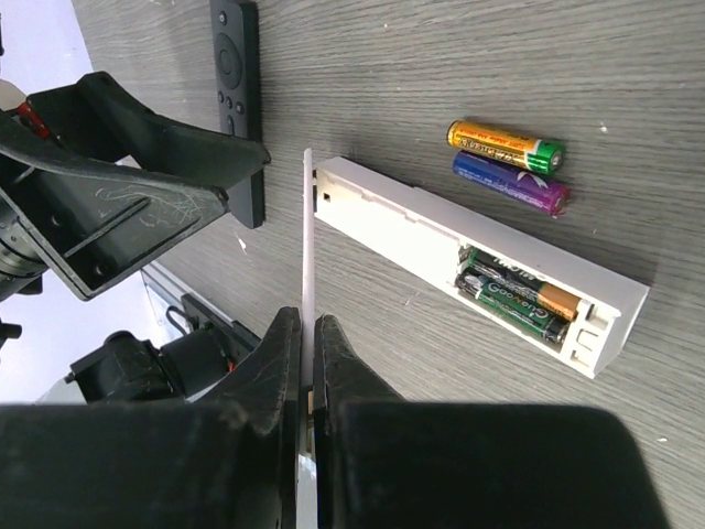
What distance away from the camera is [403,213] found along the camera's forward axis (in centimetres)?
19.9

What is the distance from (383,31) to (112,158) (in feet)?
0.551

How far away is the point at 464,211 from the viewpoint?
200mm

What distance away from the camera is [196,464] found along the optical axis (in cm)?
3.1

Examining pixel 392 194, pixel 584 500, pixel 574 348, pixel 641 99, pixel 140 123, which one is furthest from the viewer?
pixel 140 123

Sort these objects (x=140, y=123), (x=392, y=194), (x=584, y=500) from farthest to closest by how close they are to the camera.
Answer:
(x=140, y=123) → (x=392, y=194) → (x=584, y=500)

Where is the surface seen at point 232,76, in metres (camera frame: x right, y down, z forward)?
(-0.073, -0.114, 0.284)

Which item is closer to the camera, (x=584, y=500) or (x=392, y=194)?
(x=584, y=500)

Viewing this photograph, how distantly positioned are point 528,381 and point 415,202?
93mm

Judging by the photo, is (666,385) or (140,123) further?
(140,123)

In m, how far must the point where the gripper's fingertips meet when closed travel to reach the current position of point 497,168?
0.089

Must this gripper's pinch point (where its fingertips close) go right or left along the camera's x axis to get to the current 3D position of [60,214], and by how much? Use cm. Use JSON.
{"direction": "left", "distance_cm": 12.6}

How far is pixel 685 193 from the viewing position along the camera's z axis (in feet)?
0.466

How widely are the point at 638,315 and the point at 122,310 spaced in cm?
75.3

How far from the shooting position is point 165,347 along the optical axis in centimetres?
48.6

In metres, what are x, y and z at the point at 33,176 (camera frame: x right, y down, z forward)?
(-0.147, -0.040, 0.209)

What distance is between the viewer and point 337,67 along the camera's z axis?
0.762ft

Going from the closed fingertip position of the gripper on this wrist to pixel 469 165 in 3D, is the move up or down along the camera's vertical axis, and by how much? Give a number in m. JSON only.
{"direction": "up", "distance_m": 0.055}

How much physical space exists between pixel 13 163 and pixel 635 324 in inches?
10.27

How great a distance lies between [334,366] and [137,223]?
16.4 cm

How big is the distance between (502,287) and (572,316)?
0.087ft

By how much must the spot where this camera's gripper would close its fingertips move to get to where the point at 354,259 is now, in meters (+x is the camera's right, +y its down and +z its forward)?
(0.014, -0.020, 0.133)

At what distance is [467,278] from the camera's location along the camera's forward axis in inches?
7.38

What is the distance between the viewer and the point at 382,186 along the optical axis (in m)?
0.214

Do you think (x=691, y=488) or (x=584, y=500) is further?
(x=691, y=488)

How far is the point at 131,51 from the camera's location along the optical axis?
0.436m

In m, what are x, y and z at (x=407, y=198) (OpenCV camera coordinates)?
(0.023, -0.028, 0.204)
